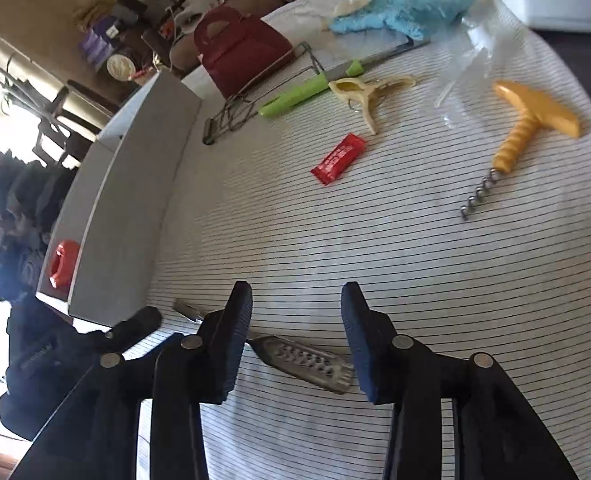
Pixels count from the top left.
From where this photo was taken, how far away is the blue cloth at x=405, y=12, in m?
roughly 0.183m

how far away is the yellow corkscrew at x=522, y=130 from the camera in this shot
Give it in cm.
roughly 12.6cm

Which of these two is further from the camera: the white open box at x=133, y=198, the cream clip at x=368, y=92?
the white open box

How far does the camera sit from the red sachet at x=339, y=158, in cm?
roughly 21.1cm

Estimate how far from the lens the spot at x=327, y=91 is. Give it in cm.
roughly 25.8cm

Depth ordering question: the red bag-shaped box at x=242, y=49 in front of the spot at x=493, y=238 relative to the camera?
no

